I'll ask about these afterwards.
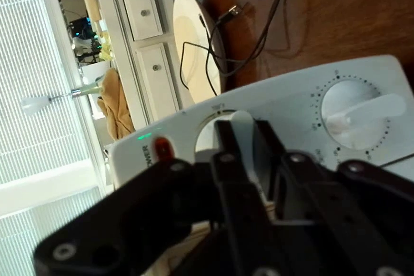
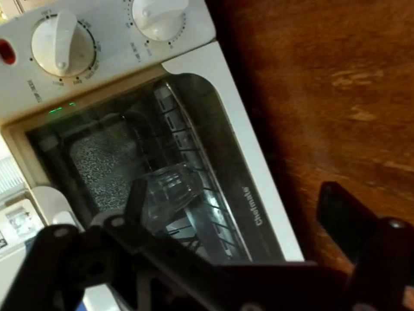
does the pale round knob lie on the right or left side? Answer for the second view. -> Left.
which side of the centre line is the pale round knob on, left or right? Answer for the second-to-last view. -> Right.
